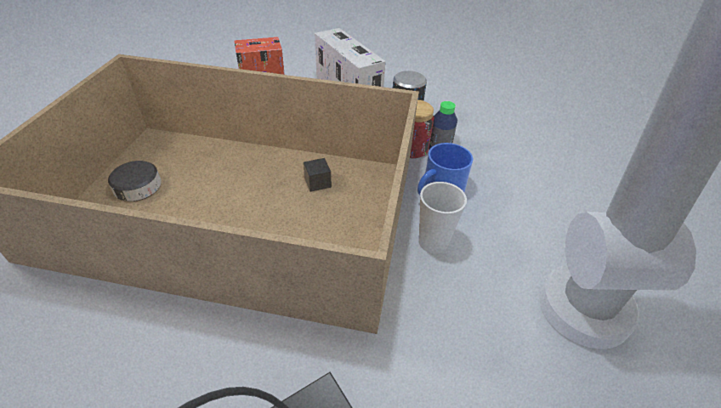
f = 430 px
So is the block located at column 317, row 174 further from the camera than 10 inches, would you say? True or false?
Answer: True.
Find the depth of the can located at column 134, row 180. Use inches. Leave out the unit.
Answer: 30.9
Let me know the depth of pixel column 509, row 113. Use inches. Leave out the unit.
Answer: 41.8
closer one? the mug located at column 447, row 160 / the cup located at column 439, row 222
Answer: cup
